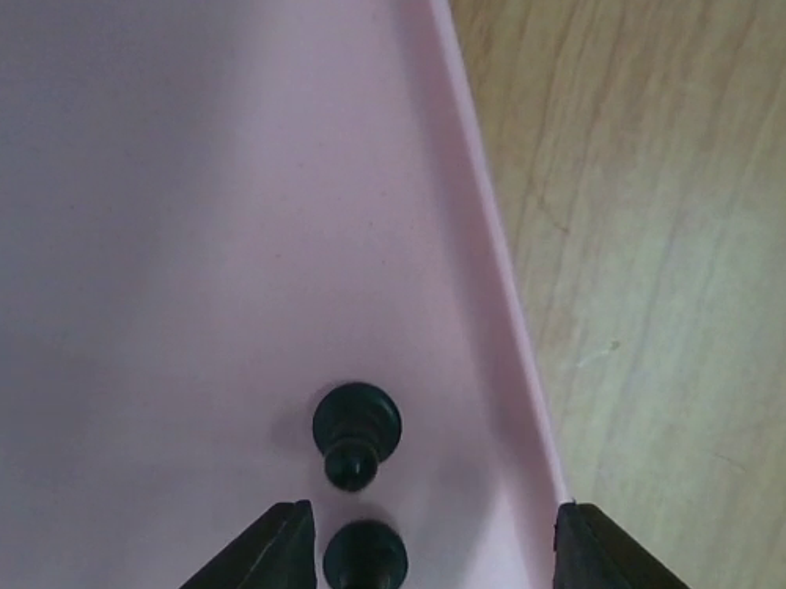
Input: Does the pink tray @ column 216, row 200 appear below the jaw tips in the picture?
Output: No
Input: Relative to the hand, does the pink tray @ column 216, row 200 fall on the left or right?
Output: Left
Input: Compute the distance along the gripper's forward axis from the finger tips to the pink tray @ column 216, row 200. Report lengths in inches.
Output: 1.3 inches
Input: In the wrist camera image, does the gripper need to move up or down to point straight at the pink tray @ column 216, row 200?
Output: Up
